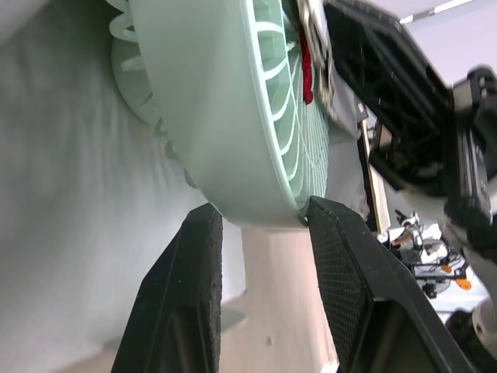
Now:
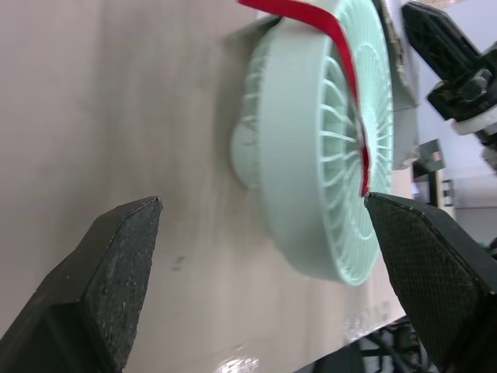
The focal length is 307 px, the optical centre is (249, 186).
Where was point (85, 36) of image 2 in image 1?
out of view
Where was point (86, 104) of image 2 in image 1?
out of view
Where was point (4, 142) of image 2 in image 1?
out of view
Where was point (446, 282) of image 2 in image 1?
on the gripper
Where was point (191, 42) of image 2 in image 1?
out of view
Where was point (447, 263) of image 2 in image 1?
on the gripper
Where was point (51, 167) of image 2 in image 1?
out of view
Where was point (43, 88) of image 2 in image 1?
out of view
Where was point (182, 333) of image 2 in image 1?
out of view
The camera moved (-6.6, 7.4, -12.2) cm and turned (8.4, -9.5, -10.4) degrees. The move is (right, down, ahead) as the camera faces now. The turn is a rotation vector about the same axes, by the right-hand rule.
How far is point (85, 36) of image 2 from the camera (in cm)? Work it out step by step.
Match in image 1: out of view, so can't triangulate
Depth ≈ 10.9 cm
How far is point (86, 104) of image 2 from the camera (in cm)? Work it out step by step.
Match in image 1: out of view, so can't triangulate
Depth ≈ 10.6 cm
